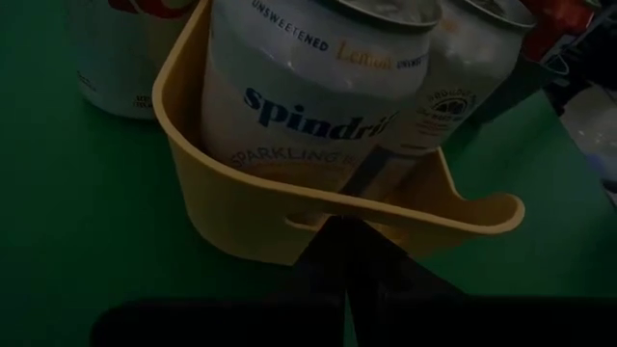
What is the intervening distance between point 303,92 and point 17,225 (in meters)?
0.139

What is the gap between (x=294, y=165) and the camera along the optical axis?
11.0 cm

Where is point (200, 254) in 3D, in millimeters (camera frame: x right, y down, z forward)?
(-54, 38, 152)

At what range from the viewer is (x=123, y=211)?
0.497 ft

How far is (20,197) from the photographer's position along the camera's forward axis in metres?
0.140

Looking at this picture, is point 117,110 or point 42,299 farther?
point 117,110

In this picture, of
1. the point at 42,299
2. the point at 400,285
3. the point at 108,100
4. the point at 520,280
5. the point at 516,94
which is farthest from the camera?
the point at 516,94

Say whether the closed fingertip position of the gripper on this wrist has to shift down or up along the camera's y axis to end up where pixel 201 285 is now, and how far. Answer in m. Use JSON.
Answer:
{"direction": "down", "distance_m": 0.031}

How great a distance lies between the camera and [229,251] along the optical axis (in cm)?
14.1

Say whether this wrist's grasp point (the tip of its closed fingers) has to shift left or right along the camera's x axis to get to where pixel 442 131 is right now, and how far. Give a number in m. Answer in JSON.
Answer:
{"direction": "right", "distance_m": 0.051}

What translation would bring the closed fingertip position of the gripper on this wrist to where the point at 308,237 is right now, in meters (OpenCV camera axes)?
(-0.011, 0.005, 0.015)

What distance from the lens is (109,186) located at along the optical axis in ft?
0.514

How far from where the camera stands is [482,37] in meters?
0.115

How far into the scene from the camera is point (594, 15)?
21.9 cm

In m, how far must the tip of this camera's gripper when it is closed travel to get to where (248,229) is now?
0.035

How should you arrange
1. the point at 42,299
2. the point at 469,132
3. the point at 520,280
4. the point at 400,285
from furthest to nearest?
the point at 469,132
the point at 520,280
the point at 42,299
the point at 400,285

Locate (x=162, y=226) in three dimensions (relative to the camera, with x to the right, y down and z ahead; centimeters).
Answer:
(-7.3, 2.5, 15.4)

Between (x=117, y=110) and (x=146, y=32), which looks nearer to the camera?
(x=146, y=32)

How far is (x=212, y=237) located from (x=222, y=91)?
64 mm

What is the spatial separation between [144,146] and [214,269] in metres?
0.084

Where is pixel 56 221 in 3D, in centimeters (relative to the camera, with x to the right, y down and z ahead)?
(-11.4, 2.0, 13.9)

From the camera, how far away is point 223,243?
13.4cm

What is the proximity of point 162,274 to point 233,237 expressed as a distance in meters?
0.043

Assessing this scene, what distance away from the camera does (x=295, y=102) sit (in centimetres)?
9.0

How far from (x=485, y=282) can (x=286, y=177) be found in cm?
16.6

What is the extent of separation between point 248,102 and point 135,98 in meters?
0.114

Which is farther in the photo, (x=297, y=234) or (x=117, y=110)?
(x=117, y=110)
